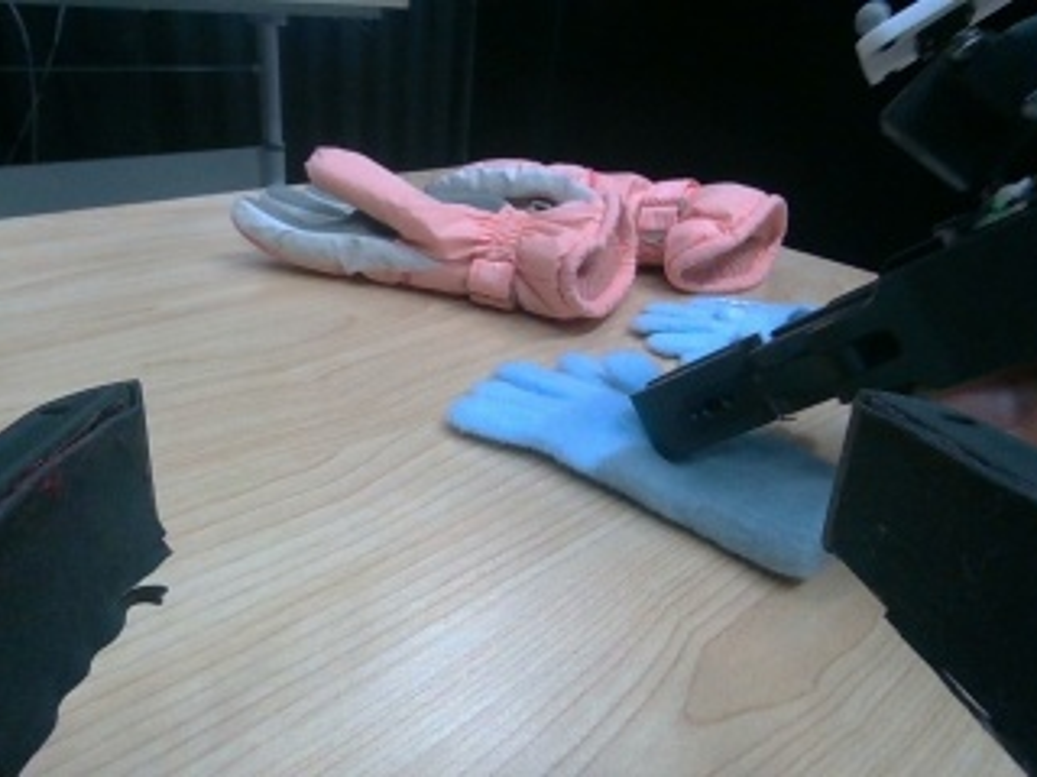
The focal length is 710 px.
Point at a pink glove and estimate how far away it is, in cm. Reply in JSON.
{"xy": [542, 260], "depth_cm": 31.4}
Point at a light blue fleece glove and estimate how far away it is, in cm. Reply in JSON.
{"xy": [746, 493], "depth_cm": 20.5}
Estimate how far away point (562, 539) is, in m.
0.203
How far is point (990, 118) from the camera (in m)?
0.162
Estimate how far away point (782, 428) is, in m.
0.258
